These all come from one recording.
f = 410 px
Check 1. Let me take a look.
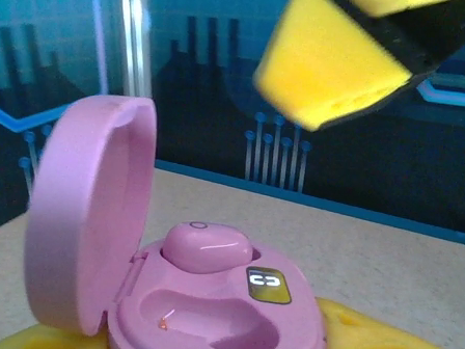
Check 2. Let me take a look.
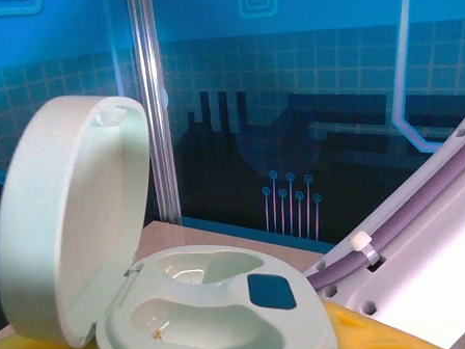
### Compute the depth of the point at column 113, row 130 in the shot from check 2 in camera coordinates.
Its depth is about 83 millimeters.

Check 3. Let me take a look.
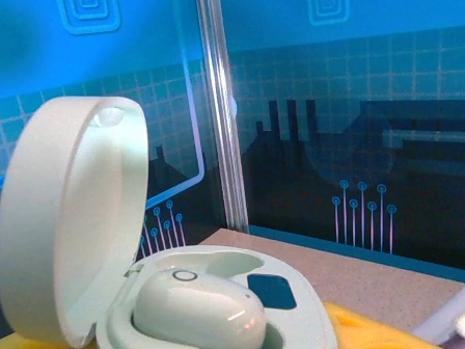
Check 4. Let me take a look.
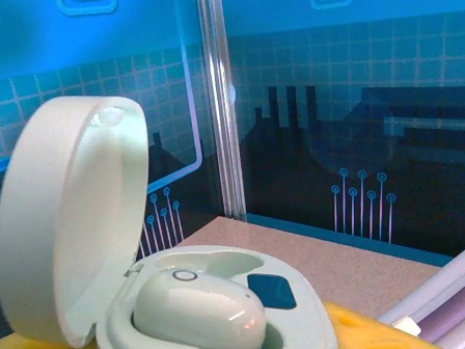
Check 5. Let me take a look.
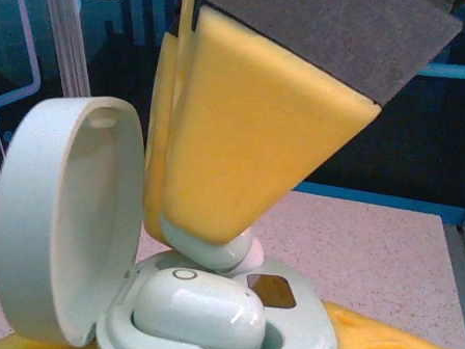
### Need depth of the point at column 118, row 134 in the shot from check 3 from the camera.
The camera is 84 millimeters from the point at column 118, row 134 in the shot from check 3.

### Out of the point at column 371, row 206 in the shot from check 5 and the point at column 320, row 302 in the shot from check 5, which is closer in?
The point at column 320, row 302 in the shot from check 5, by the look of it.

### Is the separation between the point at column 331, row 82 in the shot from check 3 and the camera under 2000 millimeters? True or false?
true

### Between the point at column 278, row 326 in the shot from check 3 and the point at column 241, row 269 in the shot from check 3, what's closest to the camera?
the point at column 278, row 326 in the shot from check 3

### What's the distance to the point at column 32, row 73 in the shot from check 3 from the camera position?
Close to 590 millimeters.

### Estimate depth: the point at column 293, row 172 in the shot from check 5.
Roughly 71 millimeters.

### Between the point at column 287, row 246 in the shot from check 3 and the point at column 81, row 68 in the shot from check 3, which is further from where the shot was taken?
The point at column 287, row 246 in the shot from check 3 is the farther one.

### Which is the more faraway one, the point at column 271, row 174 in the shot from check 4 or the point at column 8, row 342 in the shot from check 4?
The point at column 271, row 174 in the shot from check 4 lies farther out.

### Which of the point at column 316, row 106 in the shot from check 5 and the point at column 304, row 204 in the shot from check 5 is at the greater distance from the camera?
the point at column 304, row 204 in the shot from check 5

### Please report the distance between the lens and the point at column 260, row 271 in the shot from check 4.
84 millimeters.

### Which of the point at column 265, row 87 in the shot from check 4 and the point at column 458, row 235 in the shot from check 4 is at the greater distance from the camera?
The more distant is the point at column 265, row 87 in the shot from check 4.

